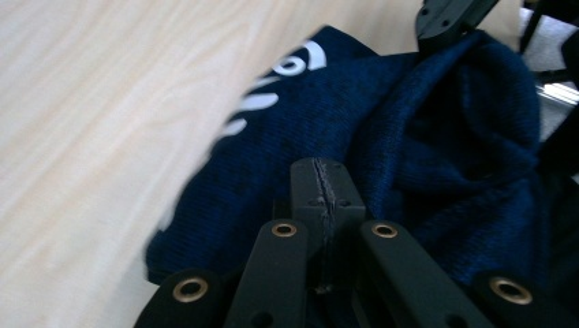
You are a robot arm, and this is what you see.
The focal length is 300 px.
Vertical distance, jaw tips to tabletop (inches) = 3.2
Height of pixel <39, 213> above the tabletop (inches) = 0.0
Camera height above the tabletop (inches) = 7.3
